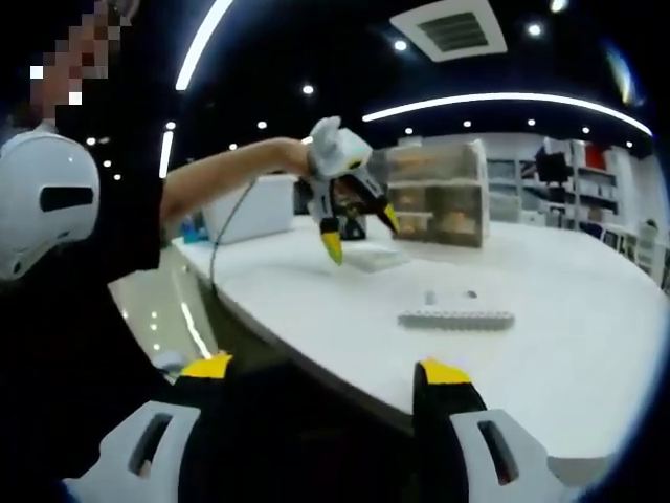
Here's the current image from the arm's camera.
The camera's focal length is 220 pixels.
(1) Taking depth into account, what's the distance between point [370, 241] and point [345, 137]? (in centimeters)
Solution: 35.6 centimeters
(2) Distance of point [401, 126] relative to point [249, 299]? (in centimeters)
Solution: 555.7 centimeters
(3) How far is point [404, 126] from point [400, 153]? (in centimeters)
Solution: 519.4 centimeters
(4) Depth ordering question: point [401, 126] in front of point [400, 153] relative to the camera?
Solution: no
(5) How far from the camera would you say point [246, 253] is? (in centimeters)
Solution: 59.1 centimeters
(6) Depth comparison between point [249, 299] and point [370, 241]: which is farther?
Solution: point [370, 241]
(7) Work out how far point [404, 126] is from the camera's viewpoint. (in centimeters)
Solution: 441.1 centimeters
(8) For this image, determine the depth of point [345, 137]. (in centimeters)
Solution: 25.4 centimeters
